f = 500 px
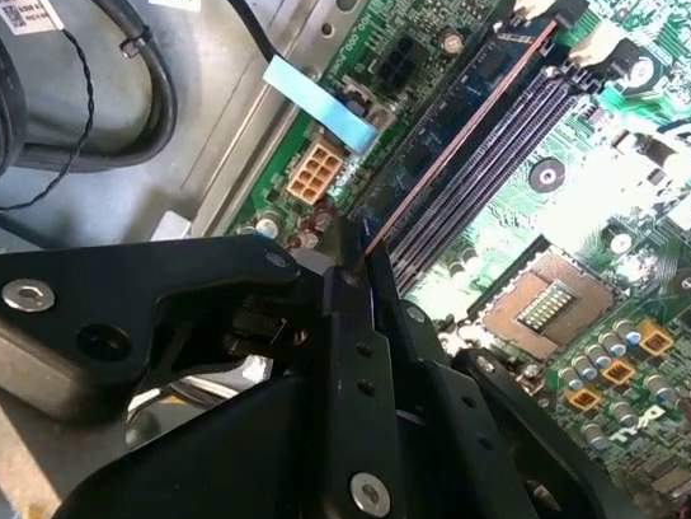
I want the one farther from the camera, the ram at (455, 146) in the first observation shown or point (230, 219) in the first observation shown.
point (230, 219) in the first observation shown
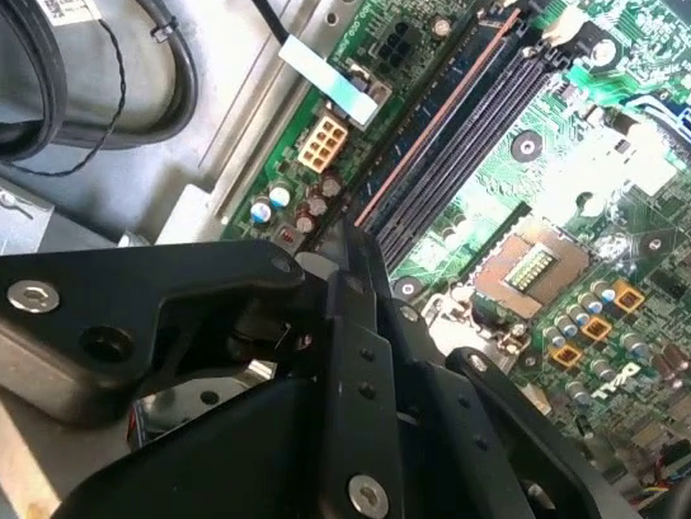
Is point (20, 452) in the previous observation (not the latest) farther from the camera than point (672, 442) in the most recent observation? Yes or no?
No
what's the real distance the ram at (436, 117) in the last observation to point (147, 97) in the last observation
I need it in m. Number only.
0.115
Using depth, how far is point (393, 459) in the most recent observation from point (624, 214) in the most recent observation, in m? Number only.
0.181
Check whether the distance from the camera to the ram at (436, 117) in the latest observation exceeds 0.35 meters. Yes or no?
No
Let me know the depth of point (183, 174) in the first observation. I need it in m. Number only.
0.184
